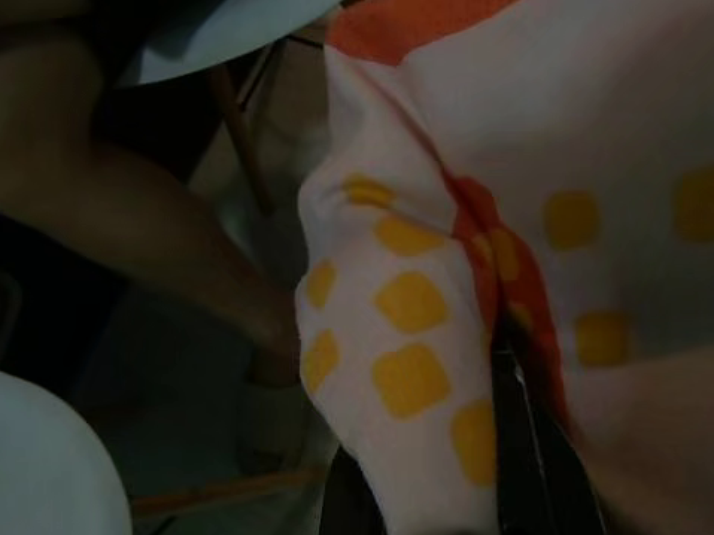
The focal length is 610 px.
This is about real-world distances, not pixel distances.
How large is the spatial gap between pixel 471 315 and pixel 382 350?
0.49 inches

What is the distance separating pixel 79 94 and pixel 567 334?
1.853 feet

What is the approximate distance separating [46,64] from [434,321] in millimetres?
545

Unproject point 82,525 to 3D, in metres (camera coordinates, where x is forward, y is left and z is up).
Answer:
(0.440, 0.196, -0.184)

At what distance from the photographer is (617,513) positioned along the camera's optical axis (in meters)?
0.078

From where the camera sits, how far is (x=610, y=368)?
8.1cm

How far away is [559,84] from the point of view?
0.087 meters

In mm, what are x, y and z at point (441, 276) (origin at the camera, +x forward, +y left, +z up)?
(74, -10, -1)

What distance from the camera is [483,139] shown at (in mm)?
87

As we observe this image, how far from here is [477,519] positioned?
0.197ft

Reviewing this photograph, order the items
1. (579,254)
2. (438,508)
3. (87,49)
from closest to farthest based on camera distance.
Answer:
(438,508)
(579,254)
(87,49)

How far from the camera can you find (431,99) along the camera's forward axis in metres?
0.093

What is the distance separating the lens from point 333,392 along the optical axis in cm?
7.0

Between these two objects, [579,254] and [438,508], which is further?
[579,254]

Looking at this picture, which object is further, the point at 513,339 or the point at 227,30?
the point at 227,30

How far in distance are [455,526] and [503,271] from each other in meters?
0.041

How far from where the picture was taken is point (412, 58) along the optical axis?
9.5cm

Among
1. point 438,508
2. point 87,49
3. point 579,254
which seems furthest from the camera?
point 87,49

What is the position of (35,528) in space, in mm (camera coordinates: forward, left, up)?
(453, 235, -191)

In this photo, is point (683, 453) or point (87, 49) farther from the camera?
point (87, 49)

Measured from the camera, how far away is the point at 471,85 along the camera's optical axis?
0.088m

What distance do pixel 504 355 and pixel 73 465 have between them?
18.57 inches

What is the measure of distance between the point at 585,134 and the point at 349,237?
3.6 cm
